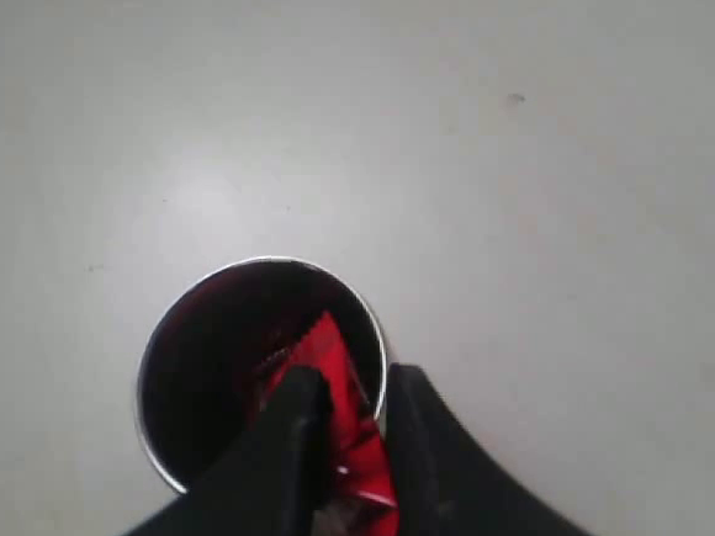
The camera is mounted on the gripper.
> The spot at (418, 477) is it farther from camera than the spot at (400, 311)?
no
> The spot at (506, 525) is it farther from camera than the spot at (311, 166)?
no
> The spot at (351, 470) is it farther from camera than the spot at (633, 306)?
no
> What depth does the camera see the spot at (313, 302) at in m? Reply in plain English.
Depth: 0.181 m.
